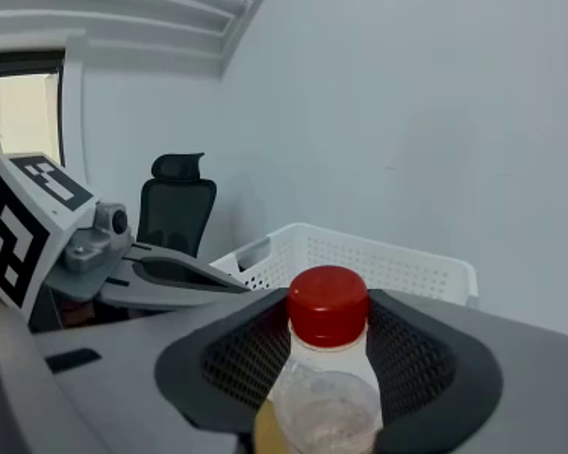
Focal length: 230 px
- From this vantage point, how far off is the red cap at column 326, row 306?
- 0.093 m
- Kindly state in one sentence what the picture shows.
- The picture shows a gripper holding a red-topped object in front of a white basket in a room with pale walls.
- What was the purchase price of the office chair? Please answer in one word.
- Unknown
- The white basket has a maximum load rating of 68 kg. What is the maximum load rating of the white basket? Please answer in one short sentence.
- The maximum load rating of the white basket is 68 kg.
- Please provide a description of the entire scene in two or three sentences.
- A gripper with dark, textured fingers holds an object with a red top in the foreground, above a grey surface. A white perforated basket stands behind it, and a dark office chair is visible near the pale wall. On the left, part of a device bearing black-and-white square markers can be seen.
